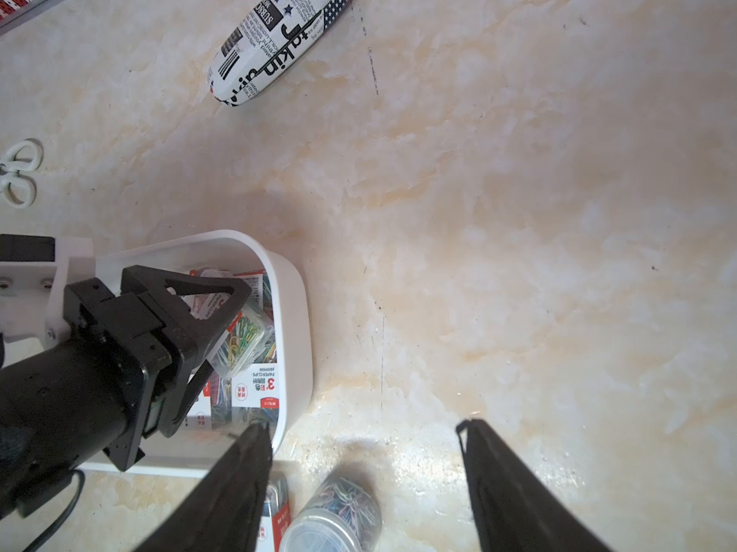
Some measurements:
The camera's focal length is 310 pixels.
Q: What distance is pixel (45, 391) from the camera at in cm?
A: approx. 14.6 cm
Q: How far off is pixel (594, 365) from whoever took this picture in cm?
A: approx. 21.3 cm
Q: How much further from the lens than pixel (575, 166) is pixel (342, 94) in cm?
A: approx. 5.7 cm
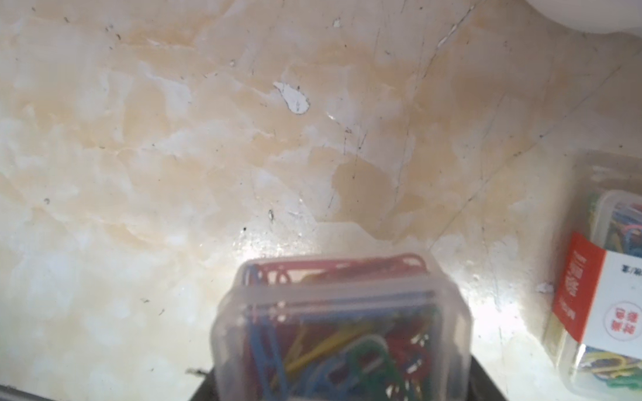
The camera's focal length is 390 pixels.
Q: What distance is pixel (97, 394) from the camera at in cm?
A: approx. 20.2 cm
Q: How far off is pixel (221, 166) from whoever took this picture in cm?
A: approx. 17.1 cm
